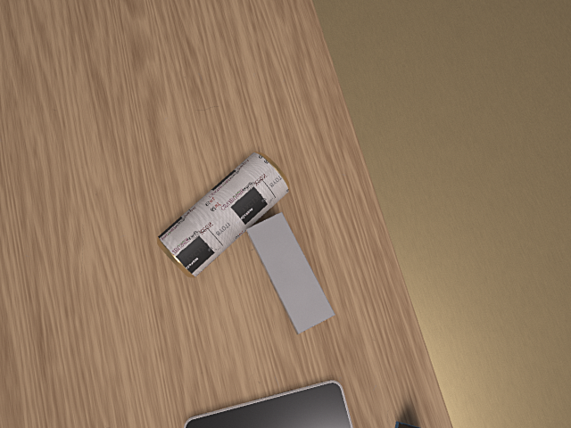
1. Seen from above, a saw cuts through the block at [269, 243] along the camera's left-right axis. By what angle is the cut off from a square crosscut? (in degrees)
27 degrees
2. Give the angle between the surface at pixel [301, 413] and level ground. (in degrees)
0 degrees
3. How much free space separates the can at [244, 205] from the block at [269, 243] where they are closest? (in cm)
0.5 cm
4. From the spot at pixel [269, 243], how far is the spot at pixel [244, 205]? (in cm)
4.5 cm
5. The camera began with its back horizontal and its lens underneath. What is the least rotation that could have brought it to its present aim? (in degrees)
15 degrees
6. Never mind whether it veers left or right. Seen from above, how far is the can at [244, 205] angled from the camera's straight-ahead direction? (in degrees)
46 degrees
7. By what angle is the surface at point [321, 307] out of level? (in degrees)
0 degrees
